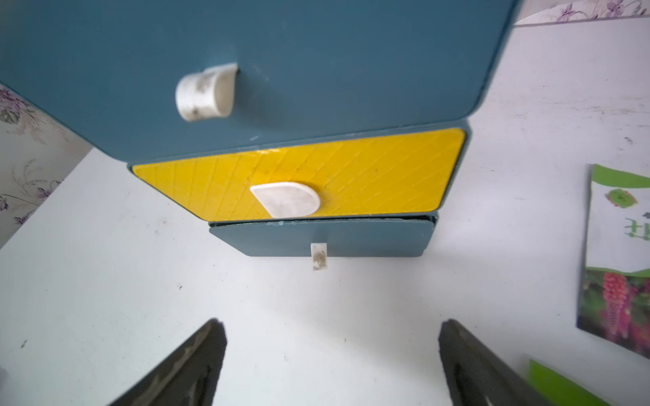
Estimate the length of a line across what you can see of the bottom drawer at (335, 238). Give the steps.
Actual size: about 18.1 cm
Endpoints: (224, 241), (431, 236)
Apparent size = sqrt((431 - 224)^2 + (241 - 236)^2) = 207 px
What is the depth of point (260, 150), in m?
0.112
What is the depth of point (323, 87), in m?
0.083
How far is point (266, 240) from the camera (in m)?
0.205
